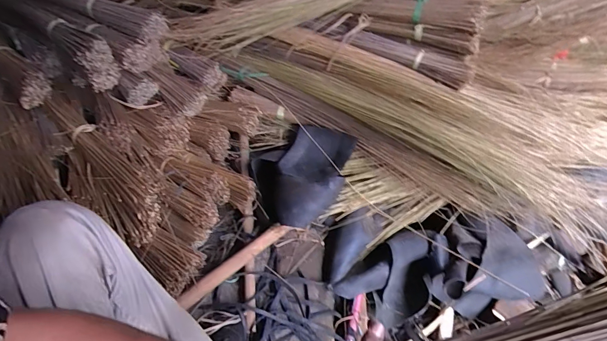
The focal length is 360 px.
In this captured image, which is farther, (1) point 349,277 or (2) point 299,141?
(2) point 299,141

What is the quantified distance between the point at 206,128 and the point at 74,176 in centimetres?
29.3

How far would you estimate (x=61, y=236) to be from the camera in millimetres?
442

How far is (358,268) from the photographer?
80.9 centimetres

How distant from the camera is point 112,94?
73.5cm

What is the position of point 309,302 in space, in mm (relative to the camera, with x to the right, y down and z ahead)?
(12, 277, 763)

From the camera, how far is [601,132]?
0.859 meters

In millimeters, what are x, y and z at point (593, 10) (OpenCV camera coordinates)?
(652, -360, 817)

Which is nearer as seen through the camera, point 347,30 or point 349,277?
point 349,277

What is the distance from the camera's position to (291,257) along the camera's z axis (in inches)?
32.36

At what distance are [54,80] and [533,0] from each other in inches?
43.39

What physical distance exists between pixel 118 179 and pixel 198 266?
249mm

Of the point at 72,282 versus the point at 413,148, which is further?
the point at 413,148

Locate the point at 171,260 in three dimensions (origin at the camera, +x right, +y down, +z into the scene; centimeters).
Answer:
(-25.9, 17.7, 71.2)

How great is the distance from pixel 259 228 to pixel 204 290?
188mm

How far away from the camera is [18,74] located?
2.256 feet

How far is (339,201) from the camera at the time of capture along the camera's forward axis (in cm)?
84.5

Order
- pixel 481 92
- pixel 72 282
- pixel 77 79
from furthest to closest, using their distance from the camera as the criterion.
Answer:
1. pixel 481 92
2. pixel 77 79
3. pixel 72 282

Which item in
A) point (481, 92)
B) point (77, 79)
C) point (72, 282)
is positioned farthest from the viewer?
point (481, 92)

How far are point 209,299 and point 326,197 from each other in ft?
1.060

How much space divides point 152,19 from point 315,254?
0.594m

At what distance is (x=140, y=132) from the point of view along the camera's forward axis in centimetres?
78.8

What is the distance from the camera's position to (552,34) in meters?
0.820
